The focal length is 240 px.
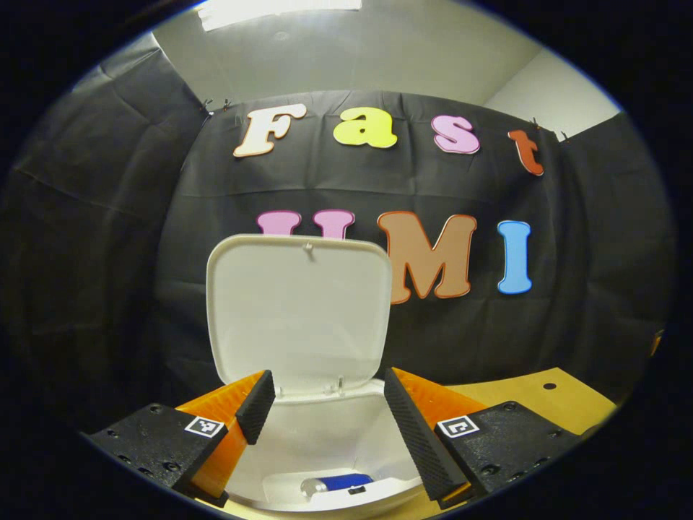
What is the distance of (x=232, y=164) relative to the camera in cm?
68.6

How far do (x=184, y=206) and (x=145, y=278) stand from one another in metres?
0.333

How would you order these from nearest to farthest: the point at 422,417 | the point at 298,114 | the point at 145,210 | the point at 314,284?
the point at 422,417 → the point at 314,284 → the point at 145,210 → the point at 298,114

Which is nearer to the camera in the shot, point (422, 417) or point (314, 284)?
point (422, 417)

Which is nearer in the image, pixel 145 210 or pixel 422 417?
pixel 422 417

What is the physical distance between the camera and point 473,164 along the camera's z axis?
635 millimetres

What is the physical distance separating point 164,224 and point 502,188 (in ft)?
4.003

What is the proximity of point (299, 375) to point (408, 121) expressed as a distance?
0.899 metres

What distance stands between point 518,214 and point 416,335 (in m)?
0.588

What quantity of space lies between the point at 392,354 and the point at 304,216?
21.99 inches

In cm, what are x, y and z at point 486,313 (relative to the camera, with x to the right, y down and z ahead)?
(46.2, 19.8, 63.3)

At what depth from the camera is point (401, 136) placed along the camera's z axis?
0.671 meters

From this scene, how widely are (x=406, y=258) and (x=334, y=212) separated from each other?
259mm

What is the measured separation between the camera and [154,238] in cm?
59.9

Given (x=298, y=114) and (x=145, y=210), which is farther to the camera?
(x=298, y=114)

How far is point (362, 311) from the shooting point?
0.227m

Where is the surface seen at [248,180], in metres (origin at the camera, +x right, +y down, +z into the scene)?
(-0.328, -0.307, 0.681)

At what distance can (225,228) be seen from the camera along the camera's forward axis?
688mm

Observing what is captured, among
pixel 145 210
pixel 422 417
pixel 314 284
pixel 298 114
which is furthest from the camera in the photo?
pixel 298 114

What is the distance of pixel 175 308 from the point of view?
0.644 meters

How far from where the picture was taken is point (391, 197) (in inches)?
25.81

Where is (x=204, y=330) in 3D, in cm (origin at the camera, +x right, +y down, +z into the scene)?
(-49.6, 28.3, 65.7)

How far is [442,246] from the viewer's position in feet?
2.103
